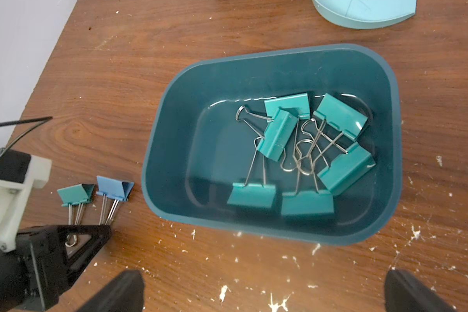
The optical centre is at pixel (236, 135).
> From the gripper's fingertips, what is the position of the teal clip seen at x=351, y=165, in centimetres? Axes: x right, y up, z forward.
(10.1, 2.4, 16.4)
